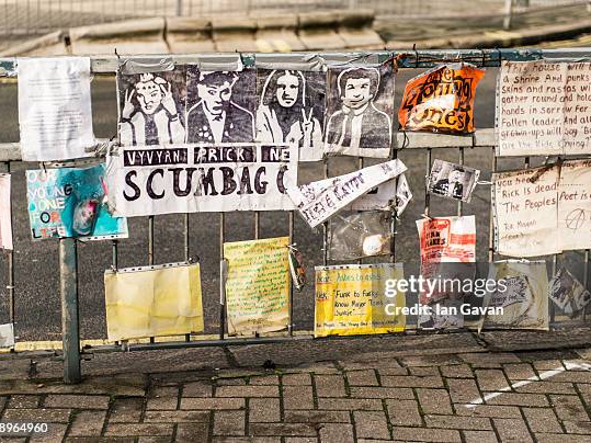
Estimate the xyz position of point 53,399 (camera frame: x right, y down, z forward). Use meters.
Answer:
(-1.21, 0.89, 6.14)

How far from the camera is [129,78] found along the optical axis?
6027mm

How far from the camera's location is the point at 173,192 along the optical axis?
6227mm

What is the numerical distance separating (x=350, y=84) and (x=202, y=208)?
0.99 metres

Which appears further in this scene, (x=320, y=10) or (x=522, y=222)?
(x=320, y=10)

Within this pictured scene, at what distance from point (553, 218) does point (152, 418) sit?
241cm

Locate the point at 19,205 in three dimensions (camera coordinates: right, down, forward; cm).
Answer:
(-221, -13, 986)

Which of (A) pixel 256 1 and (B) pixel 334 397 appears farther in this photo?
(A) pixel 256 1

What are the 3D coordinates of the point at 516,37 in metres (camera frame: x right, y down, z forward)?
(3.04, -2.52, 16.79)

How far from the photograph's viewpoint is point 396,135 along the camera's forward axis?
6431 mm

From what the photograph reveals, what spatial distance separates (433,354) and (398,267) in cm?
53

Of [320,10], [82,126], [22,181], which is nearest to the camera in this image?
[82,126]

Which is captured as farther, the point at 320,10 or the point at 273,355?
the point at 320,10

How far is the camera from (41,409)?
19.8 feet

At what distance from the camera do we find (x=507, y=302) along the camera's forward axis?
676 centimetres

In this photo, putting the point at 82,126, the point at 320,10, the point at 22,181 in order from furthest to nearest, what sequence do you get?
the point at 320,10, the point at 22,181, the point at 82,126

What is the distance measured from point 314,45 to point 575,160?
9.70 meters

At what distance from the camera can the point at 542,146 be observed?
6.50 metres

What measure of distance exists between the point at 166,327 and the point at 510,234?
1.92 meters

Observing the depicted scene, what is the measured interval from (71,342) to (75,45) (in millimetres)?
10096

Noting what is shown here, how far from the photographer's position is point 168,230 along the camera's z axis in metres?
9.29

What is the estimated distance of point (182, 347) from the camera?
6.53 m

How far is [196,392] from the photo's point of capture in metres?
6.24
